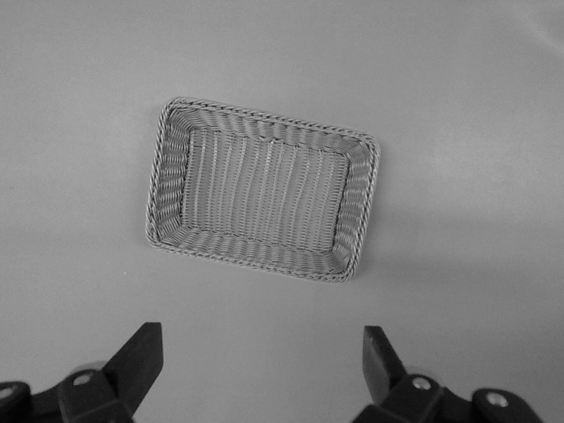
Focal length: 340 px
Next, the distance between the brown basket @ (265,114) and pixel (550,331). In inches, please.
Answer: 24.6
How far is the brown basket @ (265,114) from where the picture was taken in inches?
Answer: 20.5
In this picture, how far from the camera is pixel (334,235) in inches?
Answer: 23.6
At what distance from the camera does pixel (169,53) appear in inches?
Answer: 22.1
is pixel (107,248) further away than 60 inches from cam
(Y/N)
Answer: N
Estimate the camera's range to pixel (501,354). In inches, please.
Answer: 24.0
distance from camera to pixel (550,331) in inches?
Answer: 23.7
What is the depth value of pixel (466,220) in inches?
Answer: 23.0
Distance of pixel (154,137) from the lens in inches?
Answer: 22.8
